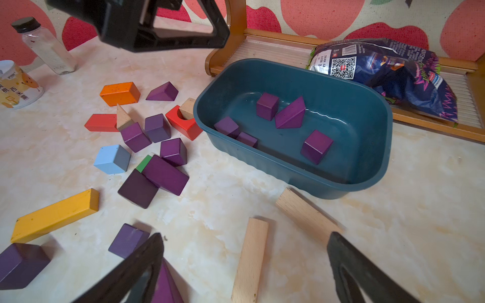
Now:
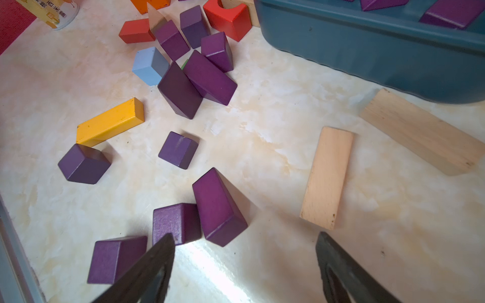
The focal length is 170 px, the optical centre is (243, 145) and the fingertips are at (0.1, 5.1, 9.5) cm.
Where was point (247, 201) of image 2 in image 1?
[190, 289]
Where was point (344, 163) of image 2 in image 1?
[262, 248]
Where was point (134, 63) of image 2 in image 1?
[97, 158]
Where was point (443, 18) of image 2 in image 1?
[313, 147]
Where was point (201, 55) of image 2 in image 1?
[159, 158]
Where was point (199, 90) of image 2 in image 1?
[155, 184]
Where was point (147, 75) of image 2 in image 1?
[108, 168]
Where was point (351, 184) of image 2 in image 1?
[270, 263]
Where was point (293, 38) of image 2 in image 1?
[229, 149]
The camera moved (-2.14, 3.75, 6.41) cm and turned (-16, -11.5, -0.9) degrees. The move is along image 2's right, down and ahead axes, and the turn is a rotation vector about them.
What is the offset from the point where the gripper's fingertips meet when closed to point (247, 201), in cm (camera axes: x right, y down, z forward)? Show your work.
Match in image 1: (190, 289)
Lens distortion: small
With the camera's turn undone = (190, 289) rotated by (16, 11.5, 0.9) degrees = (230, 218)
Parallax in x = 230 - 247 = -17 px
Pixels from centre = 230 - 243 = -13 px
Depth = (focal length × move right - pixels from centre × move ahead) / parallax = (170 × (-2.14) - (-13) × 6.41) / (-17) = (-363.8 - (-83.33)) / (-17) = -280.47 / (-17) = 16.5 cm
Right of the camera ≈ 0.4 cm
Down from the camera ≈ 5.1 cm
Offset = (right, down, depth) - fingertips = (0.4, 5.1, 16.5) - (0.1, 5.1, 9.5) = (0.3, 0.0, 7.0) cm
Is that point where the fingertips would close? no
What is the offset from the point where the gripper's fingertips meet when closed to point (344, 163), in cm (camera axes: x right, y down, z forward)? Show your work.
Match in image 1: (262, 248)
Lens distortion: small
With the camera's turn undone = (262, 248) rotated by (16, 11.5, 0.9) degrees = (292, 194)
Parallax in x = 292 - 344 = -52 px
Pixels from centre = 292 - 243 = 49 px
Depth = (focal length × move right - pixels from centre × move ahead) / parallax = (170 × (-2.14) - 49 × 6.41) / (-52) = (-363.8 - 314.09) / (-52) = -677.89 / (-52) = 13.0 cm
Right of the camera = (x - centre x) × depth / focal length = (344 - 243) × 13.0 / 170 = 7.7 cm
Down from the camera = (y - centre y) × depth / focal length = (163 - 145) × 13.0 / 170 = 1.4 cm
Offset = (right, down, depth) - fingertips = (7.7, 1.4, 13.0) - (0.1, 5.1, 9.5) = (7.6, -3.7, 3.5) cm
Is that point where the fingertips would close? no
